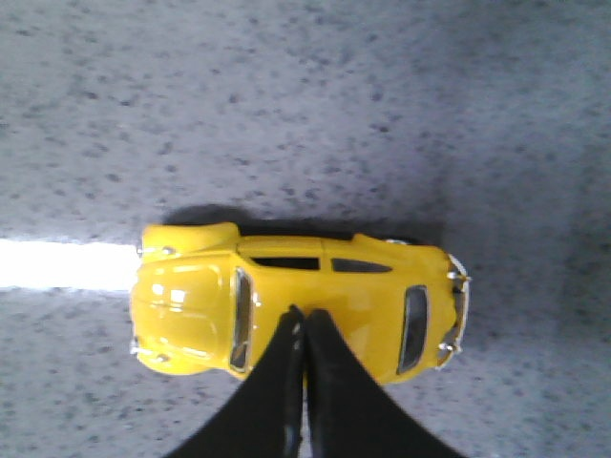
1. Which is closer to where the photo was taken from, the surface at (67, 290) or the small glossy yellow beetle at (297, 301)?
It's the small glossy yellow beetle at (297, 301).
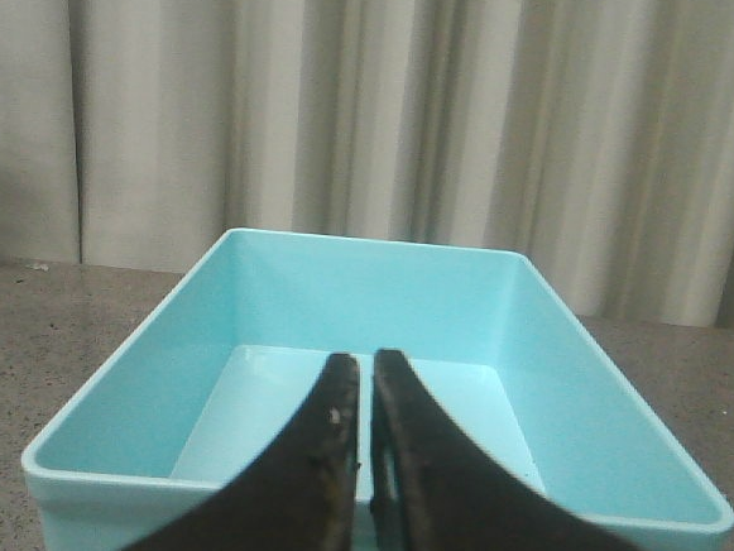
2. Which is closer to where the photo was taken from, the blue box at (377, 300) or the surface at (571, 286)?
It's the blue box at (377, 300).
